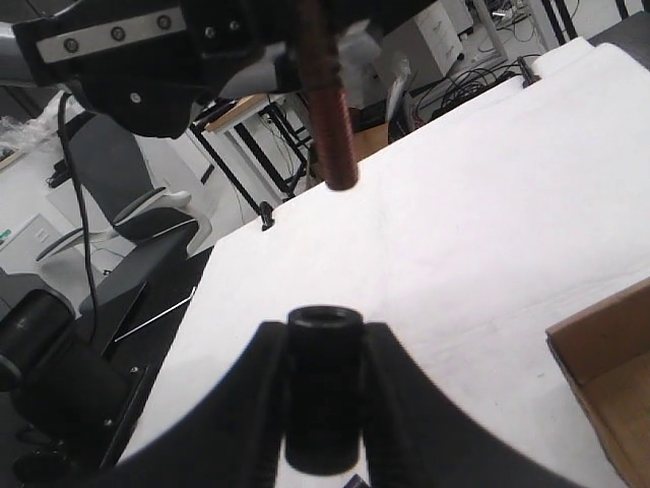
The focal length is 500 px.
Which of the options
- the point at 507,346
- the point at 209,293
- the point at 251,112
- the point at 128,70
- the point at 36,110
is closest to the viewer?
the point at 128,70

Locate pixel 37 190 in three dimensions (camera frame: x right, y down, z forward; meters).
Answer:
(-1.511, -0.162, 2.633)

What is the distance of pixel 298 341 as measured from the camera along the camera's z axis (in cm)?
10.7

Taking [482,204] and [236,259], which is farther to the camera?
[236,259]

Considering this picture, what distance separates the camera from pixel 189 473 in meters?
0.062

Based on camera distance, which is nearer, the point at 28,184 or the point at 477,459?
the point at 477,459

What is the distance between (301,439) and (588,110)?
49.6 centimetres

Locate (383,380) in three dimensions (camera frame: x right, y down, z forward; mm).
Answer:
(10, 29, 90)

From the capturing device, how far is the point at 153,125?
19.3 cm

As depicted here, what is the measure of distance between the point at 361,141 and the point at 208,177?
2.061 m

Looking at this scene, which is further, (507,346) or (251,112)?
(251,112)

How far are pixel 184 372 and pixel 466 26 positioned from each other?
134.26 inches

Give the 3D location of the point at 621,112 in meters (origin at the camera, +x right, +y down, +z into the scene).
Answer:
(0.272, -0.101, 0.465)

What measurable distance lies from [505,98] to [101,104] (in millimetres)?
550

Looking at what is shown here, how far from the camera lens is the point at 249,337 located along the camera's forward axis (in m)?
0.532

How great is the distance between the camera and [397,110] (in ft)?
6.532

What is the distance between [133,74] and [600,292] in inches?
12.07

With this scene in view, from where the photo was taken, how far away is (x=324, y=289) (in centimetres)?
52.1

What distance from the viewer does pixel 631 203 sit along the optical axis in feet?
1.222

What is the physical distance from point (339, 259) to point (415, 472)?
0.488 meters

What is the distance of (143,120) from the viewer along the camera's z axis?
7.46 inches

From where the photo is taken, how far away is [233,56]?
154 mm

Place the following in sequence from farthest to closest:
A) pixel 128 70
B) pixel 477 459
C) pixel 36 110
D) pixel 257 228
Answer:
pixel 36 110 > pixel 257 228 > pixel 128 70 > pixel 477 459
